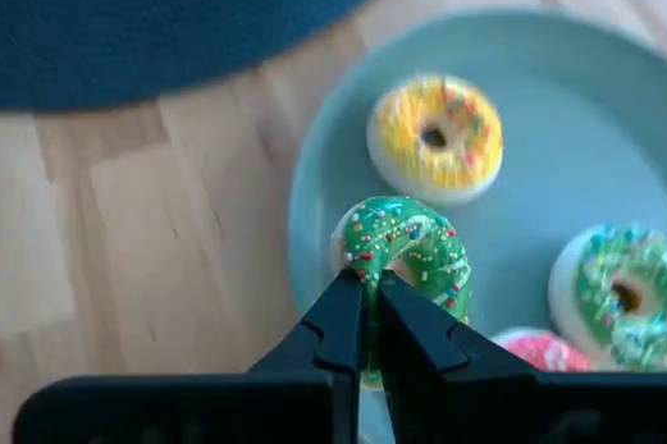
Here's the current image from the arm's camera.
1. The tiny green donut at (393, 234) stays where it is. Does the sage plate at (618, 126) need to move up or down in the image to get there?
down
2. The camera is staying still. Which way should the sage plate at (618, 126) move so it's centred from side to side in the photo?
left
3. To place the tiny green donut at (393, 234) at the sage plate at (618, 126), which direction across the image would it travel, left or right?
right
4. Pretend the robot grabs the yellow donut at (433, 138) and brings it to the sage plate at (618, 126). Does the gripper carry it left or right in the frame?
right
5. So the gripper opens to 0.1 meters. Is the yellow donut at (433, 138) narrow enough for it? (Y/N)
Y
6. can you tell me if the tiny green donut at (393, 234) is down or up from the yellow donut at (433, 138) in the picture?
down
